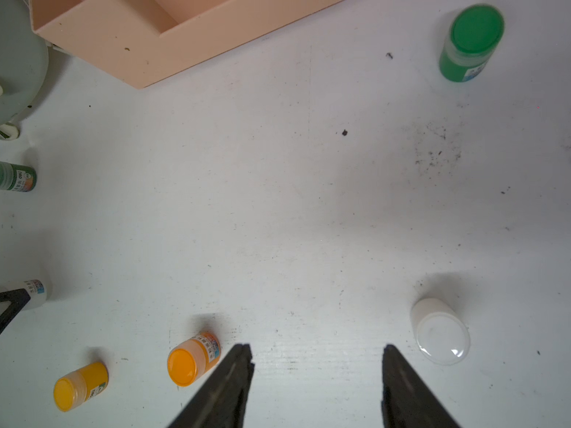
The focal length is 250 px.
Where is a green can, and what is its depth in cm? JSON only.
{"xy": [473, 37], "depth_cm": 16.4}
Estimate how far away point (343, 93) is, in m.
0.22
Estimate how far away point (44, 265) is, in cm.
32.5
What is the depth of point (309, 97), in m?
0.23
